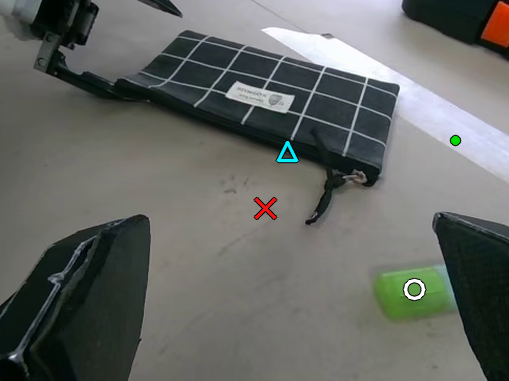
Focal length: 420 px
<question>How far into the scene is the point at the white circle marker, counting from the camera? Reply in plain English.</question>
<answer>211 millimeters.</answer>
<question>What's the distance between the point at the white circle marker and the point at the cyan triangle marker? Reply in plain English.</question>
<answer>Around 118 millimeters, point to point.</answer>
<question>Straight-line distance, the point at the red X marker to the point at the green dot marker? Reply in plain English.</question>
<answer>160 millimeters</answer>
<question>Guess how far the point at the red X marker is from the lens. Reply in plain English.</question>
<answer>247 millimeters, roughly.</answer>
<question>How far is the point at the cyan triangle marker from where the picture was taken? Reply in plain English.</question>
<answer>The point at the cyan triangle marker sits about 280 millimeters away.</answer>
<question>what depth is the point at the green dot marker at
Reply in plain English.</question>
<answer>The depth is 305 millimeters.</answer>
